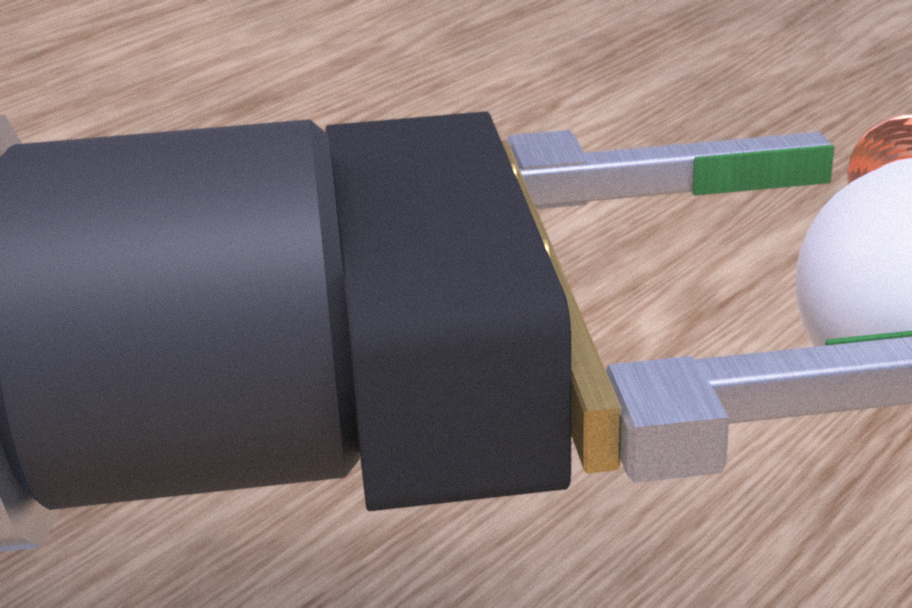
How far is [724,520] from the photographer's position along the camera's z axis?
0.435 m

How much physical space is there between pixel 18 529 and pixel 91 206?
0.058m

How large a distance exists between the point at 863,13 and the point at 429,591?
0.511 meters

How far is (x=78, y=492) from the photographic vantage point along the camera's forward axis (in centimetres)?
23.7

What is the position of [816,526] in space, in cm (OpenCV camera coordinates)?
(11.5, 7.1, 43.4)

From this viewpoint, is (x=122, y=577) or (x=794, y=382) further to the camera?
(x=122, y=577)

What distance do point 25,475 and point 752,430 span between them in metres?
0.300

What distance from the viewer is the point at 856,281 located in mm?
238

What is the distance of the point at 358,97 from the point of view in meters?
0.669

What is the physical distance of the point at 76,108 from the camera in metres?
0.649

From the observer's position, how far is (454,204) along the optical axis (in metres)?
0.247

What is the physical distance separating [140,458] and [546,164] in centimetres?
11.3

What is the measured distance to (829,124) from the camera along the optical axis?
0.663 meters

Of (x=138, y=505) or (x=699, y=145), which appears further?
(x=138, y=505)

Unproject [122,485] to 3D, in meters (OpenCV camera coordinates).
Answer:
(-0.058, 0.032, 0.237)

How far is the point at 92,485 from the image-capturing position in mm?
235

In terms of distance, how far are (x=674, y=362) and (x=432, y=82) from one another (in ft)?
1.579

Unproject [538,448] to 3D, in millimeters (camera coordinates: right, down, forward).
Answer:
(14, 24, 224)

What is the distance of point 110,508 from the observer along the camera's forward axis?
429 millimetres

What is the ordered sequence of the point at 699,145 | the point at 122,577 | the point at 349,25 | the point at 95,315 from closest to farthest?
the point at 95,315, the point at 699,145, the point at 122,577, the point at 349,25

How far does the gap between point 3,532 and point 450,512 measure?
21.7cm

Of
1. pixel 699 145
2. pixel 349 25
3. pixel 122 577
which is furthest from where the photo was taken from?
pixel 349 25

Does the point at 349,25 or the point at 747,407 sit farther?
the point at 349,25
